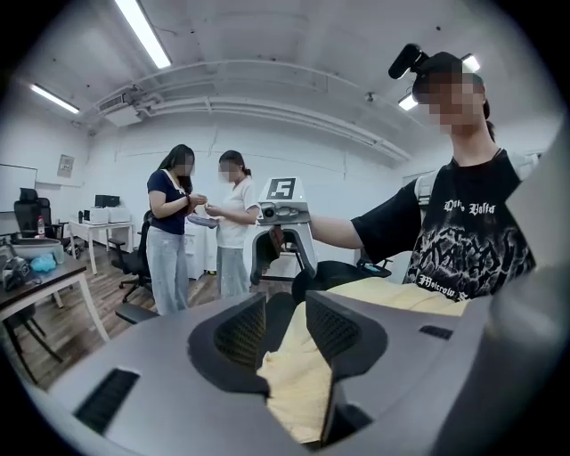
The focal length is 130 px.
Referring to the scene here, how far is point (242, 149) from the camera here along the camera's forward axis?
2067 millimetres

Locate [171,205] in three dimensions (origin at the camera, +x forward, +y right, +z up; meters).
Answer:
(0.727, -0.740, 0.145)

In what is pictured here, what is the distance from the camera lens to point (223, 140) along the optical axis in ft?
6.562

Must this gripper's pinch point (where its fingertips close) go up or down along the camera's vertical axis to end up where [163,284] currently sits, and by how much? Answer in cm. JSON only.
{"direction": "down", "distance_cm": 40.3}

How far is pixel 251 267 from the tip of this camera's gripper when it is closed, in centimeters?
11.0

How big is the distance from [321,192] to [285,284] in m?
1.727

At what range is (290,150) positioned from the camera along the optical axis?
218.7 cm

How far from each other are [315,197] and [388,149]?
1.788 metres

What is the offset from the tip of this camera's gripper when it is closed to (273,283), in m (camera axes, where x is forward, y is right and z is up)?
(2.055, -0.181, -0.899)

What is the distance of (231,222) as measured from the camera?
0.973 metres

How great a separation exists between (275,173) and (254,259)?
2.206 meters

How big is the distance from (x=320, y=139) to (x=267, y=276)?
8.912 ft

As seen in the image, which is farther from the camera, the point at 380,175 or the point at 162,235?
the point at 380,175

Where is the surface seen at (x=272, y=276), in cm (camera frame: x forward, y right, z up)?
(227.8, -21.1, -86.7)

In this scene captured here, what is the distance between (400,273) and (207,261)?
3718 mm

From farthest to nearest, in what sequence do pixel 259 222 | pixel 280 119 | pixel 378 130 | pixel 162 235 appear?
pixel 378 130, pixel 280 119, pixel 162 235, pixel 259 222

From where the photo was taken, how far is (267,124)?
2084 mm

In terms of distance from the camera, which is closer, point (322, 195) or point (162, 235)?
point (162, 235)

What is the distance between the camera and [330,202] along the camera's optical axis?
2372 millimetres

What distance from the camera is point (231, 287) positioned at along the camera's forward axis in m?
1.012

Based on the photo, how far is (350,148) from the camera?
92.09 inches

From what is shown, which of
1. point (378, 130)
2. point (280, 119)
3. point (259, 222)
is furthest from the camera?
point (378, 130)

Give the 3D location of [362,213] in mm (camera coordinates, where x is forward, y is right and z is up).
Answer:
(2491, 1596, 285)

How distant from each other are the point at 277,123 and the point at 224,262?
2.479m

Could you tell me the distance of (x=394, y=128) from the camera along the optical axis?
2.053 meters

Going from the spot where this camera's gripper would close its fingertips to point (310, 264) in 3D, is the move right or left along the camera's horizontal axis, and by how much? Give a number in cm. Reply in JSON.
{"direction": "right", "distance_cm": 3.0}
